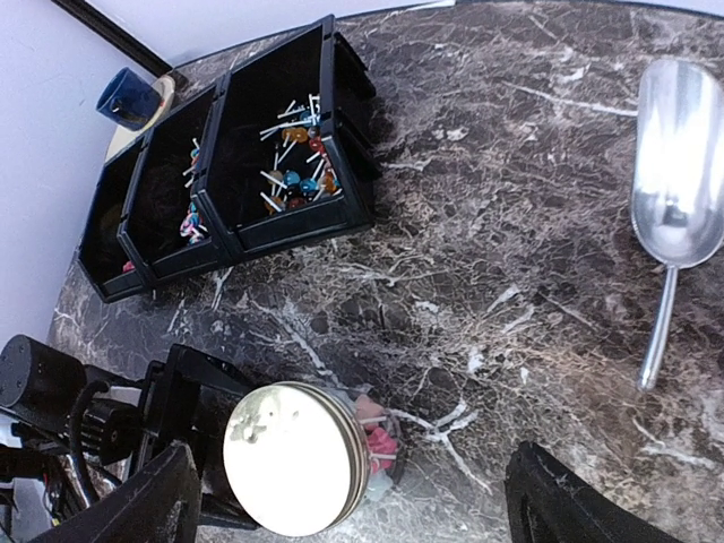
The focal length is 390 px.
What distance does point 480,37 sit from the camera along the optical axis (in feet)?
0.945

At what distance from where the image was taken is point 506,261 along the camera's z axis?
0.736 feet

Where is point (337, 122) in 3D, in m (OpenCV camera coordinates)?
(-0.009, -0.095, 0.234)

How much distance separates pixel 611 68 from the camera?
0.720ft

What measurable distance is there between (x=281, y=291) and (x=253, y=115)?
6.73 inches

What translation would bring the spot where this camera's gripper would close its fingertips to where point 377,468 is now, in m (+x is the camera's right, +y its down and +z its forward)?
(0.014, 0.060, 0.109)

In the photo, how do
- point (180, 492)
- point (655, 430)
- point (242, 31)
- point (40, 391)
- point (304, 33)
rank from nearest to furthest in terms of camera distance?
point (180, 492), point (655, 430), point (40, 391), point (304, 33), point (242, 31)

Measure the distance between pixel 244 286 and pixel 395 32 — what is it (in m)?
0.293

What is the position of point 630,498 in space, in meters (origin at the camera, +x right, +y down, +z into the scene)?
(0.149, 0.120, 0.145)

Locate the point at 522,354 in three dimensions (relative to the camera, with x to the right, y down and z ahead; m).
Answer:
(0.097, 0.047, 0.203)

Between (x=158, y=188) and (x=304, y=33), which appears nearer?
(x=304, y=33)

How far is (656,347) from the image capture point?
5.91 inches

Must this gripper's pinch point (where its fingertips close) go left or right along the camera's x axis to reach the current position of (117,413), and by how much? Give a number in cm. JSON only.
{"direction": "left", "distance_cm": 12.9}

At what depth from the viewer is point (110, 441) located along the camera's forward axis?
168mm

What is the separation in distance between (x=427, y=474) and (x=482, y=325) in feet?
0.314

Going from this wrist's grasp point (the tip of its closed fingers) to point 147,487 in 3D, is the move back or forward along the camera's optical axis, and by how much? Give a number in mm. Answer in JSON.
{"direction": "back", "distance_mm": 25}

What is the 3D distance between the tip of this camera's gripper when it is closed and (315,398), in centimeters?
8.7

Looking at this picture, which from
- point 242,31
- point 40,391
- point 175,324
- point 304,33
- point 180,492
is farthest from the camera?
point 242,31

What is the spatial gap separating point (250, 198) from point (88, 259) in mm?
248

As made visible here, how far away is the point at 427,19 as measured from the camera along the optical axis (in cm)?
32.8

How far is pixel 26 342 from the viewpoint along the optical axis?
0.206m

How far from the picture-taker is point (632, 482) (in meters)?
0.148

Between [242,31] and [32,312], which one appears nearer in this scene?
[242,31]

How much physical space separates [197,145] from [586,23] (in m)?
0.409

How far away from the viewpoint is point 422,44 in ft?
1.047

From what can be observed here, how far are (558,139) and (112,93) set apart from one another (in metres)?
0.664

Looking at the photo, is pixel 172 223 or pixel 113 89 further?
pixel 113 89
